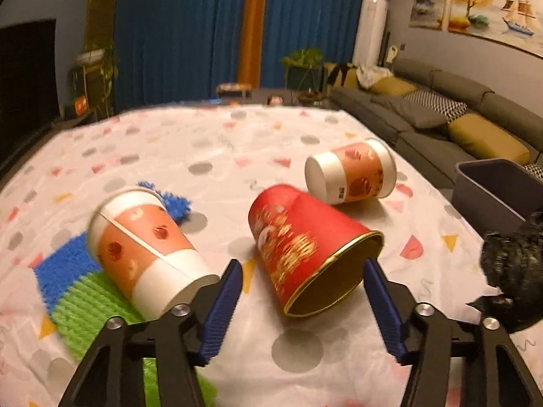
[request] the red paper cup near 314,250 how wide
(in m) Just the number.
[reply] 0.088
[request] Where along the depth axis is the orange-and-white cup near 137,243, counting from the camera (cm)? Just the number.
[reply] 11.0
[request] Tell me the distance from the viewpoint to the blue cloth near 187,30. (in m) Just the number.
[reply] 2.163
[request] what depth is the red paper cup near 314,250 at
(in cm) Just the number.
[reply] 13.2
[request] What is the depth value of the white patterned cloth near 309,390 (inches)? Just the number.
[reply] 4.5
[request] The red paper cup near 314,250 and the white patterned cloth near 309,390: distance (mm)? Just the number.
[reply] 88
